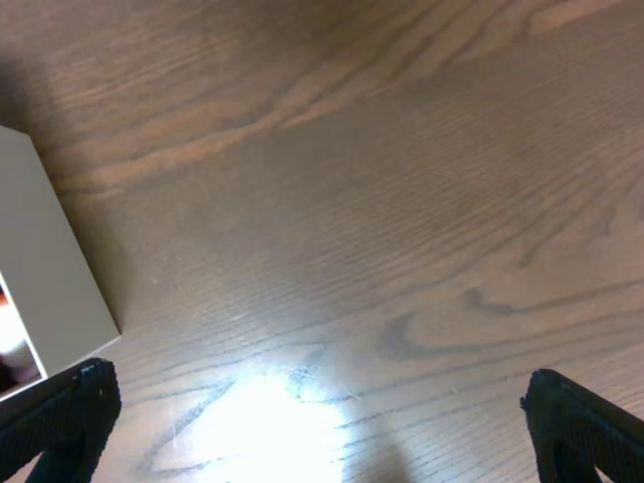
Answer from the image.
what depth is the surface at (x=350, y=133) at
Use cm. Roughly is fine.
It's about 36 centimetres away.
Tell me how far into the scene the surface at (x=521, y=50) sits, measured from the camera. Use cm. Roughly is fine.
36 centimetres.
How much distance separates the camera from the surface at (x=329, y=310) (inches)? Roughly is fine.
That's 14 inches.
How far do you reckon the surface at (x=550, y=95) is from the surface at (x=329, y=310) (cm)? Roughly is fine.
approx 26 centimetres
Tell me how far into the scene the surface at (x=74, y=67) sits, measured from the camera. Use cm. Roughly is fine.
Maybe 35 centimetres.
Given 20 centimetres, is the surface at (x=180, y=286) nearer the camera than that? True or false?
false
